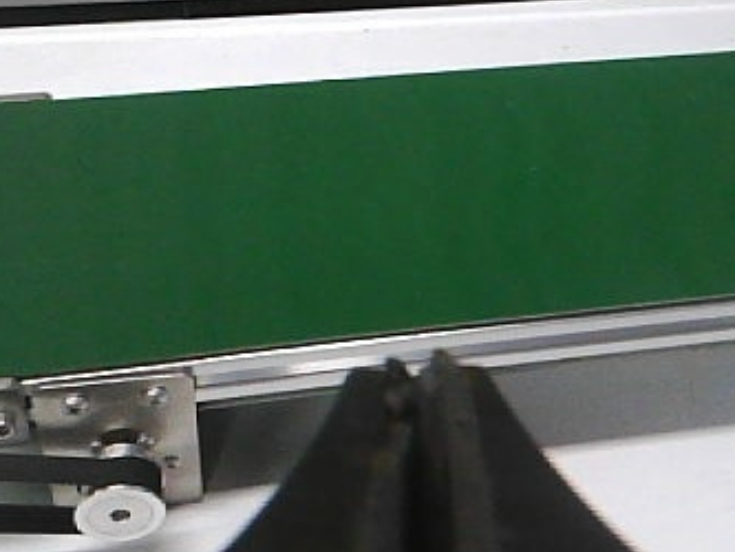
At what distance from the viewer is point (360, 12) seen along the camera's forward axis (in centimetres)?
63.6

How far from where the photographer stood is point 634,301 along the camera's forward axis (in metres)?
0.371

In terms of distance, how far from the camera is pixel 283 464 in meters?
0.412

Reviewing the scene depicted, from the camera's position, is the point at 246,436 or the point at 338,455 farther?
the point at 246,436

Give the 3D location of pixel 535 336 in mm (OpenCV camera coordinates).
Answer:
(57, 21, 371)

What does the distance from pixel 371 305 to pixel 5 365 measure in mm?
118

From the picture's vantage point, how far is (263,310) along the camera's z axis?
1.206 ft

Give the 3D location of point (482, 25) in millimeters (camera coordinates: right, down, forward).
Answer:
(68, -148, 629)

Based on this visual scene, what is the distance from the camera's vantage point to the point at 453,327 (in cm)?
36.5

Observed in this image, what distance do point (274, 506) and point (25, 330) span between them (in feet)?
0.962

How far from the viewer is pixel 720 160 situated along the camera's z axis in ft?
1.402

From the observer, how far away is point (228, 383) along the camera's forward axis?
0.362 meters

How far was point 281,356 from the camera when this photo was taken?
358 mm

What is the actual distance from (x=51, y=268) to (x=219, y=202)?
0.064m

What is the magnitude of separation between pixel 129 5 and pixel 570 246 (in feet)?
1.141

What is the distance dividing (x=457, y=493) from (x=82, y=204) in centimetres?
33.9

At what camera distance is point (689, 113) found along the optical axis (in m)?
0.450

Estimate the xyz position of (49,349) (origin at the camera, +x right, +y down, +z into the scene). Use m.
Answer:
(-0.101, 0.023, 0.354)

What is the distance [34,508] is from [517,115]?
23.7 cm

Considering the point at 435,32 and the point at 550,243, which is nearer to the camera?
the point at 550,243

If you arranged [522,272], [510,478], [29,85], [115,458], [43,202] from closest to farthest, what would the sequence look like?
[510,478], [115,458], [522,272], [43,202], [29,85]

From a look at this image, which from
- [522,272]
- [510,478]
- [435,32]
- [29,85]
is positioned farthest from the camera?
[435,32]

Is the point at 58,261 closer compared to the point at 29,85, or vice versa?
the point at 58,261
